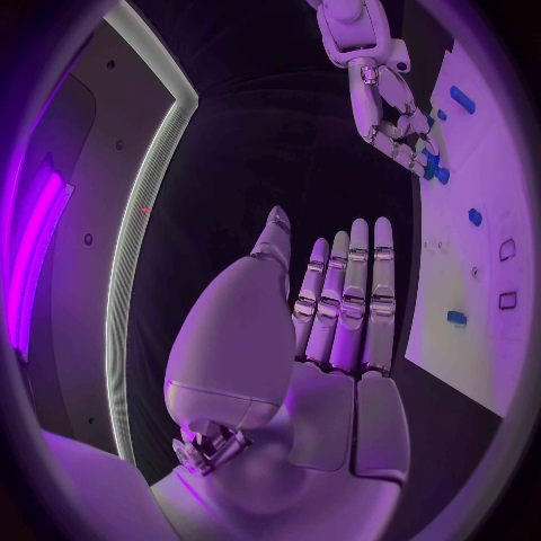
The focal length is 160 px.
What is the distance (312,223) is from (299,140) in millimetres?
389

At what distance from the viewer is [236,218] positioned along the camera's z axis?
68.5 centimetres

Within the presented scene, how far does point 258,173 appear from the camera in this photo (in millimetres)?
694

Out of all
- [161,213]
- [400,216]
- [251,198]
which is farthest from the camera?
[161,213]

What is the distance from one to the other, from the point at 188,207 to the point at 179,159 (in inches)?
18.80

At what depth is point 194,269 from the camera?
27.79 inches

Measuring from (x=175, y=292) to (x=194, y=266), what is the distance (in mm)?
169

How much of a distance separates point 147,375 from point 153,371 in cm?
9.7

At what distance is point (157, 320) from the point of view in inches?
28.73

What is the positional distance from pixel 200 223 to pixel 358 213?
75.0cm

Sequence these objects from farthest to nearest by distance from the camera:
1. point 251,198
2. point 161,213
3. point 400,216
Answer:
1. point 161,213
2. point 251,198
3. point 400,216

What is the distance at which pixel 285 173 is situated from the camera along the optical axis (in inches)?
25.67

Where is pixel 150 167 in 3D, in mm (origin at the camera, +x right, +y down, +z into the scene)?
(-975, -659, 892)

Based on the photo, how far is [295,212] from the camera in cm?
60.6

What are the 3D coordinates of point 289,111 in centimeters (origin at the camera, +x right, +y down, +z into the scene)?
(9.6, -75.9, 72.9)

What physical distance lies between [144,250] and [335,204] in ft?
3.969

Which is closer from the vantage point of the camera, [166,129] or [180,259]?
[180,259]

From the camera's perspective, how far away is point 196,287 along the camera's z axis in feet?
2.245

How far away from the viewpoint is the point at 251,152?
2.406 ft

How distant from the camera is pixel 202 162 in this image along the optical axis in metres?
0.843

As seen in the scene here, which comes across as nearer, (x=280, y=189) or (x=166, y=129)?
(x=280, y=189)

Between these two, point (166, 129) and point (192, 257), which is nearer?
point (192, 257)

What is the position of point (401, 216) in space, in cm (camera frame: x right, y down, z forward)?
(51.6, -17.2, 47.6)
